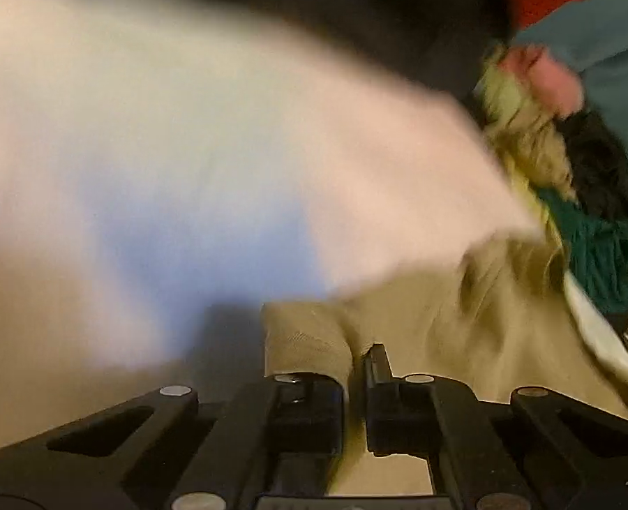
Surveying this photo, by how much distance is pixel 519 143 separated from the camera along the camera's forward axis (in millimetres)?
1033

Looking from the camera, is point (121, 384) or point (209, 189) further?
point (209, 189)

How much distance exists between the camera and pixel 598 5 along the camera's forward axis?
3.525 feet

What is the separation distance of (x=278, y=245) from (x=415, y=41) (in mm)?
186

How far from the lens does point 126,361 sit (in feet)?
0.57

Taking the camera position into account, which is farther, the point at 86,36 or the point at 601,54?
the point at 601,54

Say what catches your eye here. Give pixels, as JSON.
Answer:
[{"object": "tan T-shirt", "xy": [419, 323]}]

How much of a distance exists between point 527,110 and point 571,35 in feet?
1.05

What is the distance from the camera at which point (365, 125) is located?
0.975 feet

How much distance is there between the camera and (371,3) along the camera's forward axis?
28.4 centimetres

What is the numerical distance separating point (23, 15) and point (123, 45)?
5.0 centimetres

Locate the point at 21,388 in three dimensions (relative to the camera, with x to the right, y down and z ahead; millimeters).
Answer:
(-93, 43, 143)

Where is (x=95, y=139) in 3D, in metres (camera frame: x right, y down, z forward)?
(-0.088, -0.045, 0.193)

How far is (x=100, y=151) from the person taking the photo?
194 mm

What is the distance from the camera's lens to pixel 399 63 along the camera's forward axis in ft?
1.07

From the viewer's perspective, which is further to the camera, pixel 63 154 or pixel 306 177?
pixel 306 177

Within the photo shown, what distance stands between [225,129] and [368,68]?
0.13 meters

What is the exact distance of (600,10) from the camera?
1.08m
